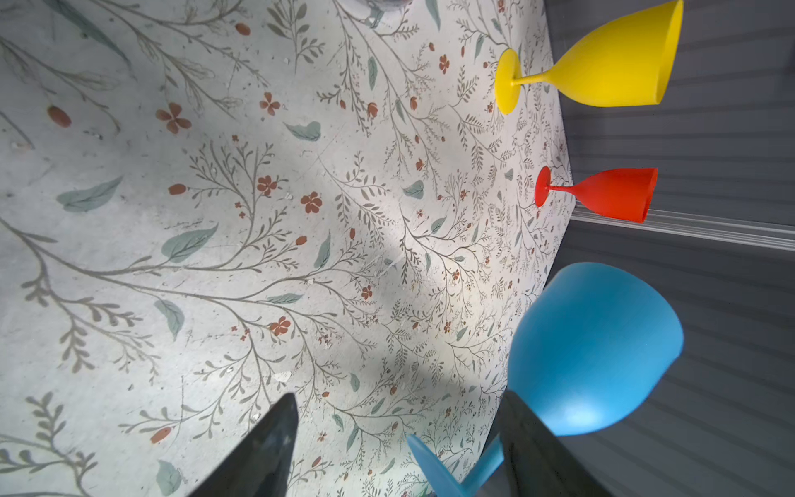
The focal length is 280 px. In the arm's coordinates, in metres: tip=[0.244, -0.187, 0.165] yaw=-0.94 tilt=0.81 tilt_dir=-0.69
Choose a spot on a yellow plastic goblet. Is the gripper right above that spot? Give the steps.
Yellow plastic goblet: pixel (614, 69)
Where the gripper would land: (239, 281)
Error right in the image ≈ 0.324 m
Error up in the image ≈ 0.160 m
Image right, in the arm's axes = (cos(yaw), sin(yaw)) = (cos(-0.94), sin(-0.94)) = (0.590, -0.808)
Image up, in the arm's axes = (-sin(yaw), cos(yaw)) = (0.808, 0.590)
Move = error right * image right + error up * image up = 0.324 * (0.590, -0.808) + 0.160 * (0.808, 0.590) = (0.320, -0.167) m
Goal = tip + move = (0.244, -0.187) + (0.320, -0.167) = (0.564, -0.354) m
Distance to move = sqrt(0.320^2 + (-0.167)^2) = 0.361 m
Lined up (within 0.02 m)? 0.361 >= 0.02, so no
